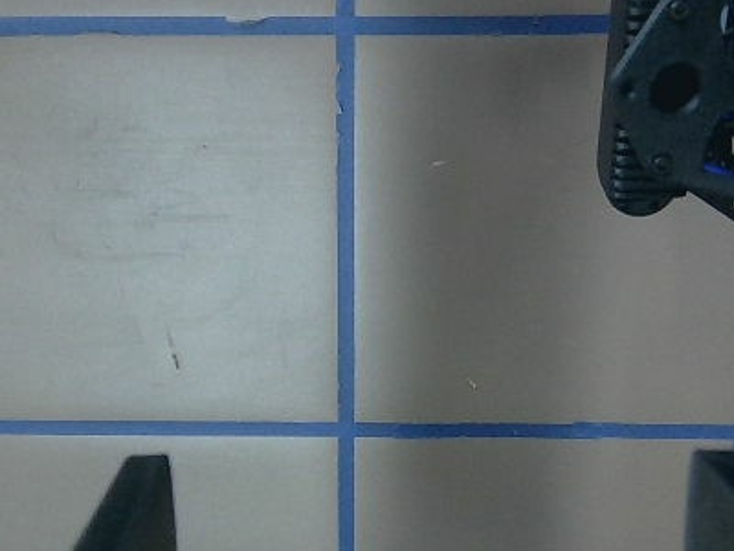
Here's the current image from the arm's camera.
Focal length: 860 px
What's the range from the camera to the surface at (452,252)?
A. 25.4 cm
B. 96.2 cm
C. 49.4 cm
C. 49.4 cm
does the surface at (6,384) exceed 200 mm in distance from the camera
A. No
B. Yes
B. Yes
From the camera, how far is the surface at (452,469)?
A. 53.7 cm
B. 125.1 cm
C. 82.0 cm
A. 53.7 cm
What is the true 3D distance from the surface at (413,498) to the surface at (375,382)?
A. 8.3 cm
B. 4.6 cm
A. 8.3 cm
